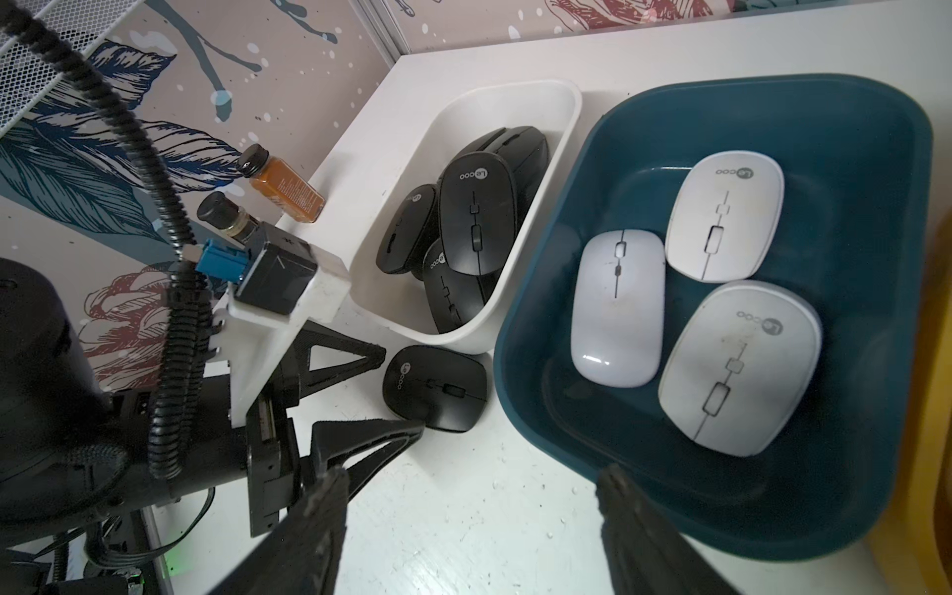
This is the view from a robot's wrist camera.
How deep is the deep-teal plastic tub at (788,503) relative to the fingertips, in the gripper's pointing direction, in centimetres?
4 cm
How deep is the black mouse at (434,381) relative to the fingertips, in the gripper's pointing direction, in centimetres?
14 cm
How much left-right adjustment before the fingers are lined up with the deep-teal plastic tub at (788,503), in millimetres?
right by 145 mm
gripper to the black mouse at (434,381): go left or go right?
left
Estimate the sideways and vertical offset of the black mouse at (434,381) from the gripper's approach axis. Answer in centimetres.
left by 3 cm; down by 8 cm
